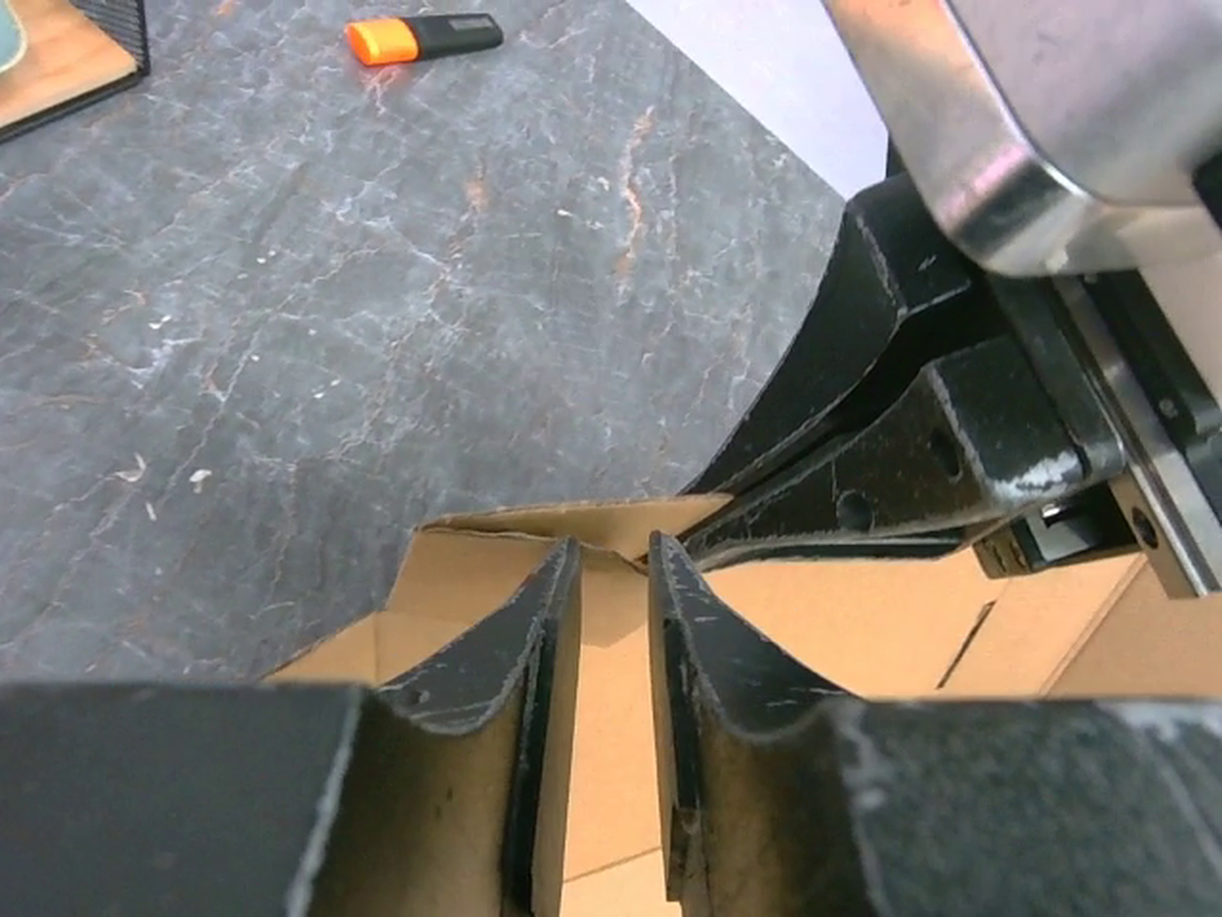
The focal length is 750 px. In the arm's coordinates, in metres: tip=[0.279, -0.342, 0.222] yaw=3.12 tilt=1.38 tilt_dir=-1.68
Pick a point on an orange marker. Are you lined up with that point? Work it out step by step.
Orange marker: pixel (396, 39)
Going straight down, the gripper lands at: (410, 713)
Gap right in the image ≈ -0.065 m
Gap up in the image ≈ 0.377 m
Image right, in the arm's axes = (cos(yaw), sin(yaw)) = (cos(3.12), sin(3.12)) = (-1.000, 0.022)
Image up, in the arm's axes = (-sin(yaw), cos(yaw)) = (-0.022, -1.000)
Move = gap right × image right + gap up × image up = -0.065 × (-1.000, 0.022) + 0.377 × (-0.022, -1.000) = (0.057, -0.378) m
New position = tip + move = (0.279, -0.342) + (0.057, -0.378) = (0.336, -0.720) m
Distance to move = √(0.057² + (-0.378)²) = 0.382 m
Lined up (within 0.02 m)? 0.382 ≥ 0.02, so no
